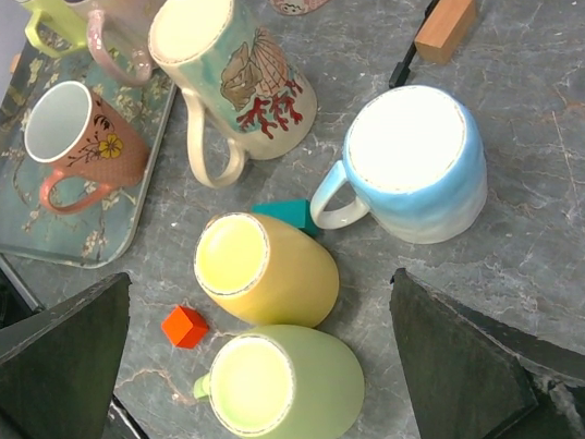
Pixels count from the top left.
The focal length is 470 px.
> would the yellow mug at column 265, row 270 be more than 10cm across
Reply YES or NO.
NO
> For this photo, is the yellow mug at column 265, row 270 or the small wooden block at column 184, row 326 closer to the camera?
the yellow mug
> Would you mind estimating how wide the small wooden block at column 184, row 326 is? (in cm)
3.2cm
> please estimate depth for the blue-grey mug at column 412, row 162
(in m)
0.280m
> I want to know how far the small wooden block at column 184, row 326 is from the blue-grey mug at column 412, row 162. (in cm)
22.8cm
